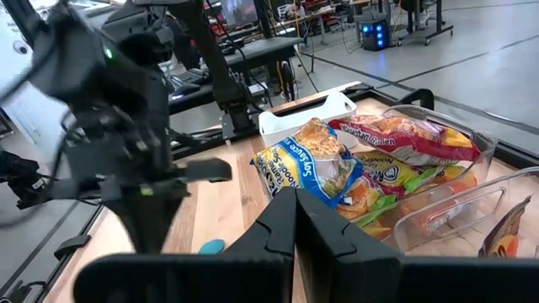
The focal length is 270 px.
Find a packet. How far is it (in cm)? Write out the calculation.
Location: (307, 162)
Edge pixels: (270, 195), (346, 149)
Span in the image = sqrt((346 - 270)^2 + (195 - 149)^2) = 89 px
Physical span ≈ 9.7 cm
Distance = focal length * physical span / span in the image = 270 * 9.7 / 89 = 29.4 cm
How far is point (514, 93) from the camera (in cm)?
231.7
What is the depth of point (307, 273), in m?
0.08
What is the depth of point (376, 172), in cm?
31.9
